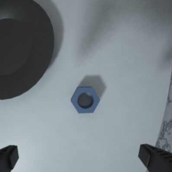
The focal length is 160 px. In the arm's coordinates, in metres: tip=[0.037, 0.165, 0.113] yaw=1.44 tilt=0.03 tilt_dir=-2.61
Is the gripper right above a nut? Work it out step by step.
Nut: at (88, 107)
Spot straight below the gripper: (76, 119)
Error right in the picture: about 0.015 m
Error up in the picture: about 0.020 m
Picture right, in the arm's axes = (cos(yaw), sin(yaw)) = (cos(1.44), sin(1.44)) = (0.130, 0.991)
Picture up, in the arm's axes = (-sin(yaw), cos(yaw)) = (-0.991, 0.130)
Move = error right * picture right + error up * picture up = 0.015 * (0.130, 0.991) + 0.020 * (-0.991, 0.130) = (-0.018, 0.017) m
Goal = tip + move = (0.037, 0.165) + (-0.018, 0.017) = (0.019, 0.182) m
Distance to move = sqrt((-0.018)^2 + 0.017^2) = 0.025 m
Lined up (within 0.02 m)? 0.025 >= 0.02, so no
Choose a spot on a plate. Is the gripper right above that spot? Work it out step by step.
Plate: at (5, 46)
Spot straight below the gripper: (76, 119)
Error right in the picture: about -0.097 m
Error up in the picture: about 0.102 m
Picture right, in the arm's axes = (cos(yaw), sin(yaw)) = (cos(1.44), sin(1.44)) = (0.130, 0.991)
Picture up, in the arm's axes = (-sin(yaw), cos(yaw)) = (-0.991, 0.130)
Move = error right * picture right + error up * picture up = -0.097 * (0.130, 0.991) + 0.102 * (-0.991, 0.130) = (-0.114, -0.083) m
Goal = tip + move = (0.037, 0.165) + (-0.114, -0.083) = (-0.077, 0.082) m
Distance to move = sqrt((-0.114)^2 + (-0.083)^2) = 0.141 m
Lined up (within 0.02 m)? 0.141 >= 0.02, so no
